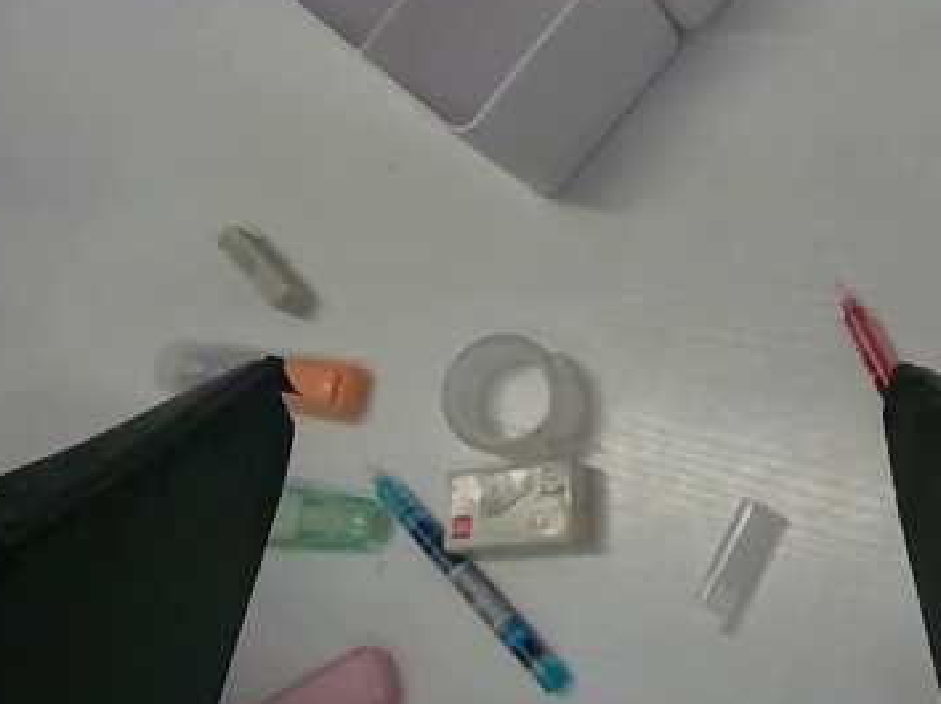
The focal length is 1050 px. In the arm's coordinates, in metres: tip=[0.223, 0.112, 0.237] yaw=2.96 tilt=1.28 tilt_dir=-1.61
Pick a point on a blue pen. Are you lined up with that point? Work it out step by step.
Blue pen: pixel (402, 503)
Where the gripper would land if lowered vertically: (903, 550)
Gap right in the image ≈ -0.193 m
Gap up in the image ≈ 0.025 m
Image right, in the arm's axes = (cos(yaw), sin(yaw)) = (cos(2.96), sin(2.96)) = (-0.984, 0.181)
Image up, in the arm's axes = (-sin(yaw), cos(yaw)) = (-0.181, -0.984)
Move = gap right * image right + gap up * image up = -0.193 * (-0.984, 0.181) + 0.025 * (-0.181, -0.984) = (0.185, -0.060) m
Target = tip + move = (0.223, 0.112) + (0.185, -0.060) = (0.408, 0.052) m
Distance to move = sqrt(0.185^2 + (-0.060)^2) = 0.194 m
Lined up (within 0.02 m)? 0.194 >= 0.02, so no
